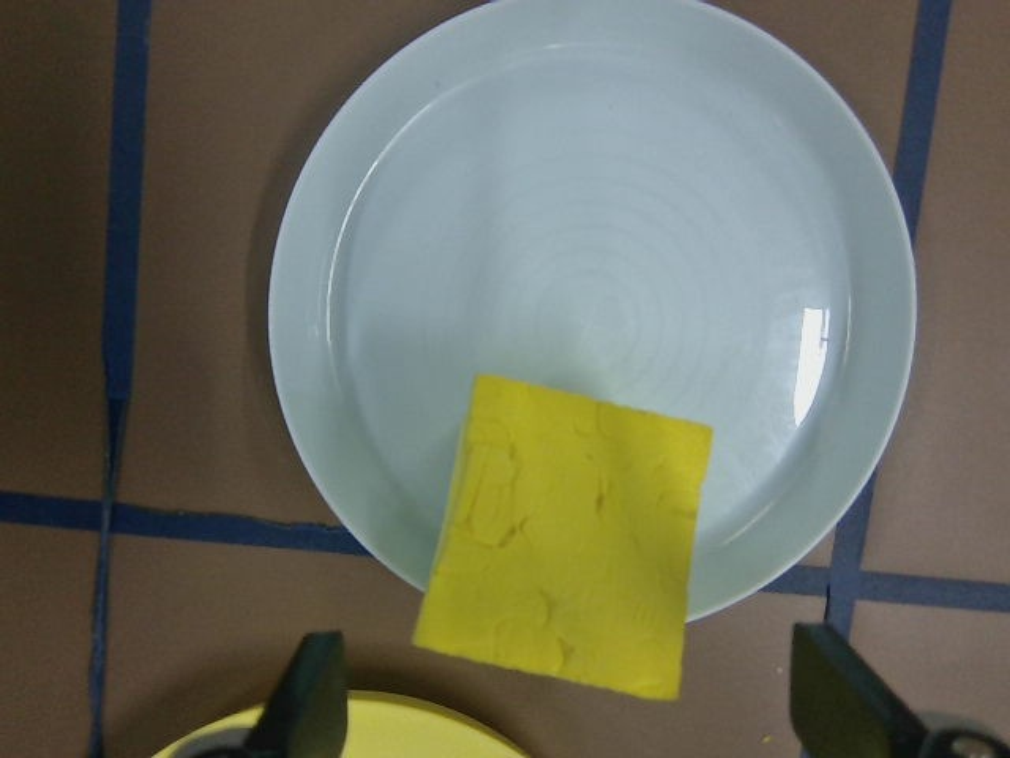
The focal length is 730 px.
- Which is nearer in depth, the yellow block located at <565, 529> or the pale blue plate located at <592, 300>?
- the yellow block
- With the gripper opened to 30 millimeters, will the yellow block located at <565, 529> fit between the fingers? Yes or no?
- no
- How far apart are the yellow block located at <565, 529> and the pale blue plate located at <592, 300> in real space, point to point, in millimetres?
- roughly 83 millimeters
